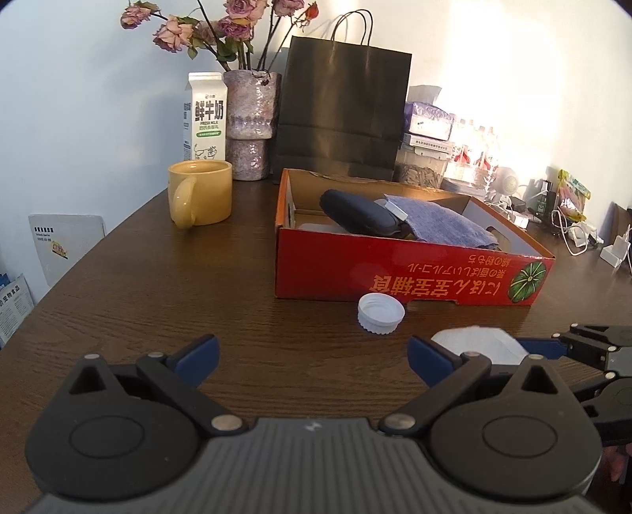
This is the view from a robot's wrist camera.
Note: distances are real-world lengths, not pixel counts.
Euclidean distance the spot at pixel <169, 237> to the spot at pixel <133, 57>:
61 cm
est. distance the spot at pixel <172, 114> to the spot at pixel <183, 218>:
48 cm
the spot at pixel <480, 76> or the spot at pixel <169, 237> in front:
the spot at pixel <169, 237>
farther from camera (the spot at pixel <102, 186> vs the spot at pixel <183, 218>):
the spot at pixel <102, 186>
depth reading for the spot at pixel <110, 152>:
65 cm
